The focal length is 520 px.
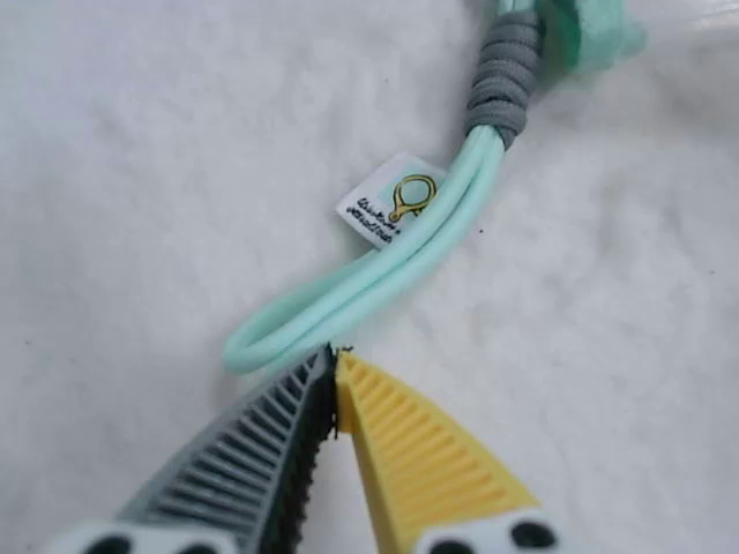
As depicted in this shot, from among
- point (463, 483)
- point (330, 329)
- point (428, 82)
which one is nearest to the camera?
point (463, 483)

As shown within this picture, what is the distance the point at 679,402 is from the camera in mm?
145

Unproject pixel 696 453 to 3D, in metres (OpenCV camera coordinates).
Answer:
(0.089, 0.047, 0.142)

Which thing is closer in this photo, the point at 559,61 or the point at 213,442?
the point at 213,442

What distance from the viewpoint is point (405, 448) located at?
9.9 centimetres

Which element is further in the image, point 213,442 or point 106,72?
point 106,72

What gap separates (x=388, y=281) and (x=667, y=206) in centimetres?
8.5

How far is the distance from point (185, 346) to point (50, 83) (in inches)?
4.34

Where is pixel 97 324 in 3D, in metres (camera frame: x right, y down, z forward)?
(-0.089, 0.014, 0.171)

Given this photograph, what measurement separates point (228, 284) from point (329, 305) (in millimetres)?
46

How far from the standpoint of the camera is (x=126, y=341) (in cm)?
16.9

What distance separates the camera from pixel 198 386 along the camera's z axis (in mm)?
163

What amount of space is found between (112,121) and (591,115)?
0.161m

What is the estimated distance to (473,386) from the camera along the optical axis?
0.505 feet

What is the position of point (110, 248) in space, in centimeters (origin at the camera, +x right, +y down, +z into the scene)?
(-8.7, -1.1, 17.6)

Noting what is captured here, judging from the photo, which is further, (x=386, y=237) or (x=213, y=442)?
(x=386, y=237)

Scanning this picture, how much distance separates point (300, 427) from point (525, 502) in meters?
0.044

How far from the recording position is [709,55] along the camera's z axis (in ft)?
0.520

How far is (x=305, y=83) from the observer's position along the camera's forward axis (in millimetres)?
178

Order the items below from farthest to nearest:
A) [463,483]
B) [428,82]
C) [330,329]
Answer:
1. [428,82]
2. [330,329]
3. [463,483]

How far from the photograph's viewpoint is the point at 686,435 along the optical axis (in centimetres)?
14.3

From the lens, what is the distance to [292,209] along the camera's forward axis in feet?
0.561

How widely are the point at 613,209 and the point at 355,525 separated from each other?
12.0cm
